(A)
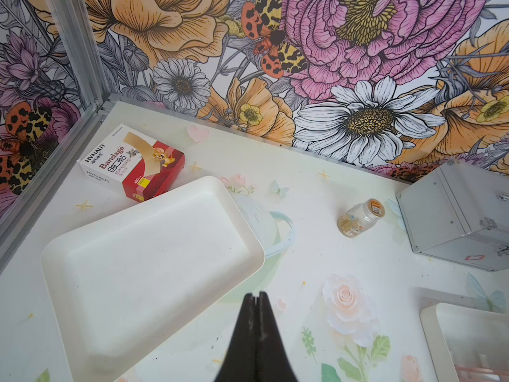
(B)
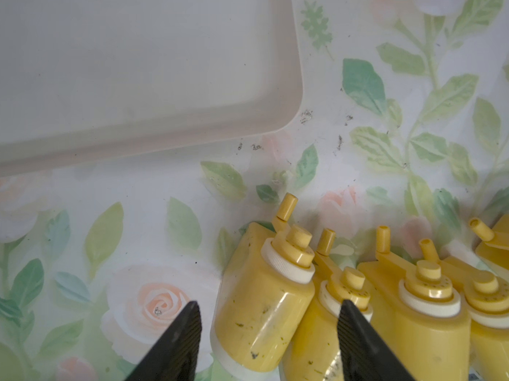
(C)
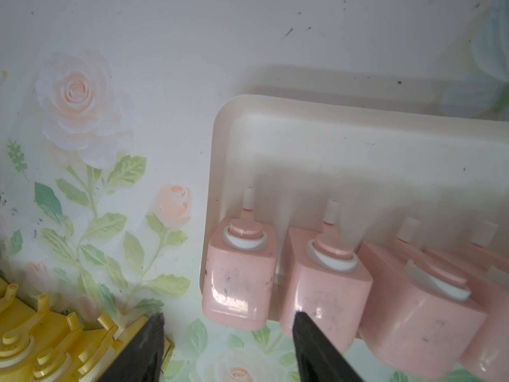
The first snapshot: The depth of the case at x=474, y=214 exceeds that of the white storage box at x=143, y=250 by 5.7 cm.
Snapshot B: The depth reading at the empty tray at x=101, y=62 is 19.7 cm.
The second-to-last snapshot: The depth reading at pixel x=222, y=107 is 20.2 cm.
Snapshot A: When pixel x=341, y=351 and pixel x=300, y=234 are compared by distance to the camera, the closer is pixel x=341, y=351.
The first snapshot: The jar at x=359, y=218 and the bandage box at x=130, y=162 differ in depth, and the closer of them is the bandage box.
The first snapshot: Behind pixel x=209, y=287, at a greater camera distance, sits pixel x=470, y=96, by 8.7 cm.
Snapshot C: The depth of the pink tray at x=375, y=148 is 21.6 cm.
